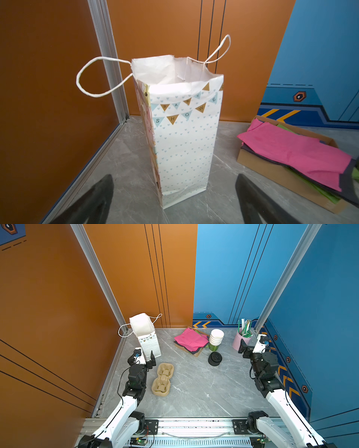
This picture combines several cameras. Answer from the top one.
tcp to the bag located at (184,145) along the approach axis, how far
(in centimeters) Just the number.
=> 10.5
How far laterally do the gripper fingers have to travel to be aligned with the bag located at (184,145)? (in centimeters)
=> 1.9 right
